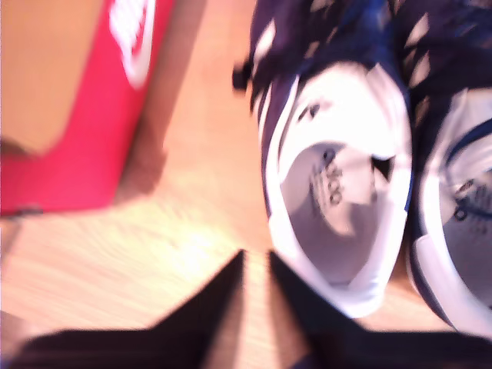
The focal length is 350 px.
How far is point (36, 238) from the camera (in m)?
0.308
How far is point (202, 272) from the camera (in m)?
0.279
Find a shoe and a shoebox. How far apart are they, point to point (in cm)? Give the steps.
Shoe: at (328, 99), depth ≈ 17.9 cm
Shoebox: at (79, 59), depth ≈ 30.3 cm
Gap in the image plane ≈ 19.8 cm
Depth gap = 30.3 - 17.9 = 12.4 cm
Distance = √(gap in the image plane² + depth gap²) = √(19.8² + 12.4²) = 23.4 cm
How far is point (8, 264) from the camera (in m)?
0.311
